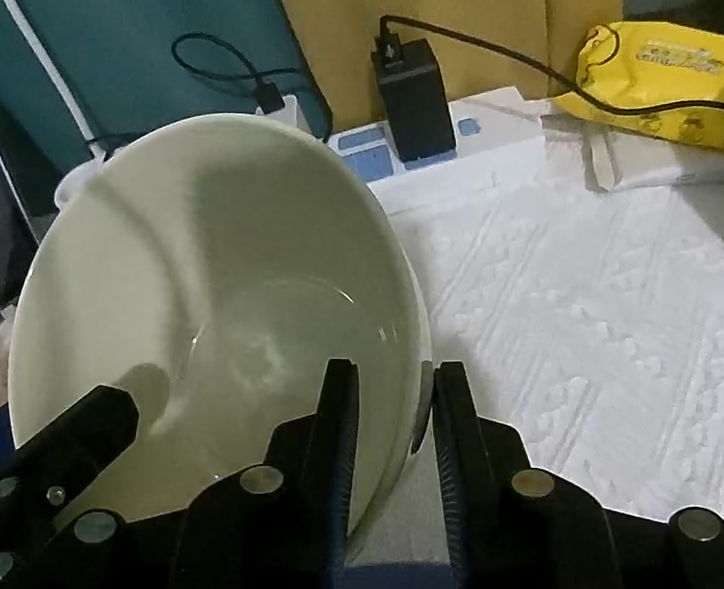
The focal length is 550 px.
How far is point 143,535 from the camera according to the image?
0.236 feet

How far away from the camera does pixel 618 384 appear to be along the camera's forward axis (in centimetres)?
24.0

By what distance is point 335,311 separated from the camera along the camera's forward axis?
0.163 m

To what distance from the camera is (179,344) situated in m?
0.174

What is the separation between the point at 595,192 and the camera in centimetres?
31.1

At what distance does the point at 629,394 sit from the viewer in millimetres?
235

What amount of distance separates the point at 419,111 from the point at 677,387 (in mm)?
207

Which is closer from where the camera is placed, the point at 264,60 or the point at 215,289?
the point at 215,289

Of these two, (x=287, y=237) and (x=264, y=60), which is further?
(x=264, y=60)

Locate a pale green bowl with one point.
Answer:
(222,273)

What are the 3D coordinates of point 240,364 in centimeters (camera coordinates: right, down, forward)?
(-3.9, 2.3, 17.3)

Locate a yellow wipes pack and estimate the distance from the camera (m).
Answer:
(668, 86), 0.265 m

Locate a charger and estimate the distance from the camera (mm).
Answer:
[414,103], 302 mm

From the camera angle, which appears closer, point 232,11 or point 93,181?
point 93,181

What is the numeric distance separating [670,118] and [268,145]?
10.11 inches

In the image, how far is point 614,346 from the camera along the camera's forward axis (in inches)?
9.91

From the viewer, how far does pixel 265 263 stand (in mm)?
167

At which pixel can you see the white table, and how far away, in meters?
(668, 362), 0.236 meters

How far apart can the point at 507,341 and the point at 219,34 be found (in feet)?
0.905

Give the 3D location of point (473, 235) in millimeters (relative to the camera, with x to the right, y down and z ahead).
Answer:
(66, -35, 320)

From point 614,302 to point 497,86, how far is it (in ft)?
0.596
